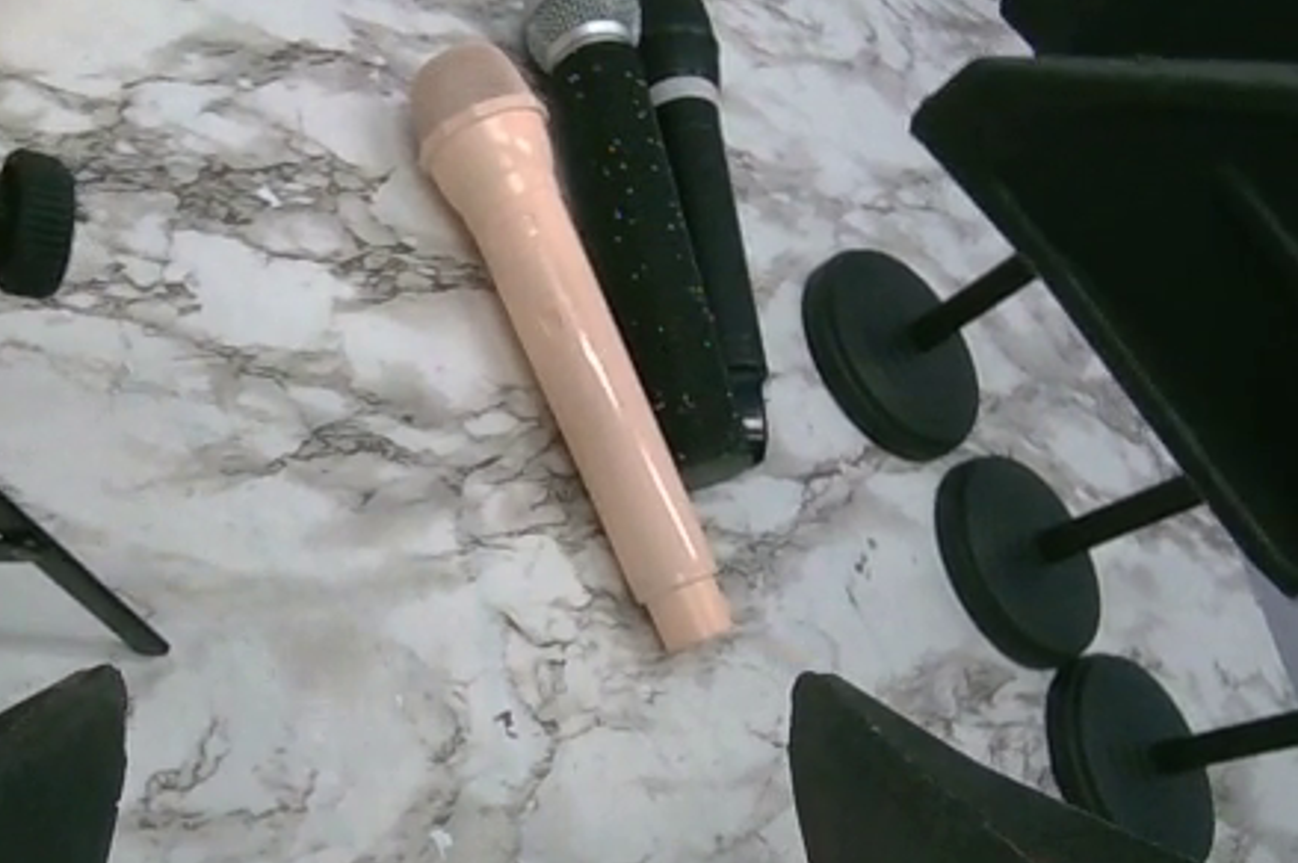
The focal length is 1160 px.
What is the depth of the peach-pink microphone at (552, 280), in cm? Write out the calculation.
Real size ≈ 23.1 cm
Endpoints: (440, 53), (725, 631)
Apparent size = sqrt((725 - 440)^2 + (631 - 53)^2) = 644 px
Distance = focal length * real size / apparent size = 1160 * 23.1 / 644 = 41.6 cm
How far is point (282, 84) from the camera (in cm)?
41.9
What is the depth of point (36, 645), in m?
0.30
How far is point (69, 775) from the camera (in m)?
0.13
